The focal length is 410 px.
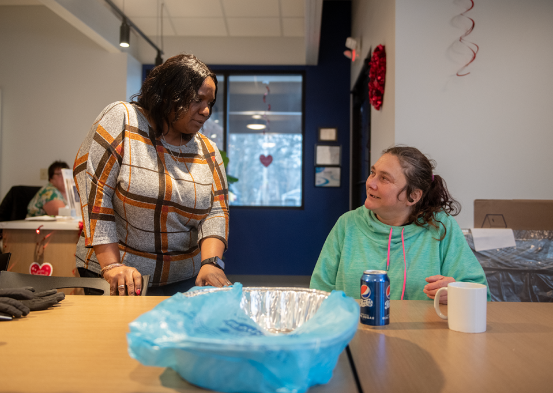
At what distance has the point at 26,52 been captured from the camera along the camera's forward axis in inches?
182

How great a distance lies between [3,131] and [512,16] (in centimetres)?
502

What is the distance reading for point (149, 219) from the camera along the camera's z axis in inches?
52.4

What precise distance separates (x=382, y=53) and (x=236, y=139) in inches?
107

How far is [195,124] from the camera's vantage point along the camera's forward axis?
137 centimetres

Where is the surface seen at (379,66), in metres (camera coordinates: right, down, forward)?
(0.62, -0.79, 2.49)

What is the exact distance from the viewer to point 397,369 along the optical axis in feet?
2.11

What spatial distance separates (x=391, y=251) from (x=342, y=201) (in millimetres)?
3399

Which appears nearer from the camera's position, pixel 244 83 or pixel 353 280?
pixel 353 280

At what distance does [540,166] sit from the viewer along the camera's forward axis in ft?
7.16

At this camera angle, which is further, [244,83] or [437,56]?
[244,83]

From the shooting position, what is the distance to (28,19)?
4641mm

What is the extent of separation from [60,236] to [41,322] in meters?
2.08

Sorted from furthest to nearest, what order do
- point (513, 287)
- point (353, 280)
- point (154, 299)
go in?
point (513, 287), point (353, 280), point (154, 299)

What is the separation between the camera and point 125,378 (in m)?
0.60

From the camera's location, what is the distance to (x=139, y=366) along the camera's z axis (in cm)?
64

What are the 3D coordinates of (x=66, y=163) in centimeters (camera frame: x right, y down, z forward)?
(-221, -35, 433)

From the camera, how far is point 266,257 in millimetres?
4797

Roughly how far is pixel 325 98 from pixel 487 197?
2884 millimetres

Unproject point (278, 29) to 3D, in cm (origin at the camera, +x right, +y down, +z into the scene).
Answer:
(3, -188, 462)

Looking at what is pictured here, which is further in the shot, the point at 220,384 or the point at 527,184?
the point at 527,184

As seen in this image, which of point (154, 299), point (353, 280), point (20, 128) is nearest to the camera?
point (154, 299)

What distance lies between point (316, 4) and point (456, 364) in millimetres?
2990
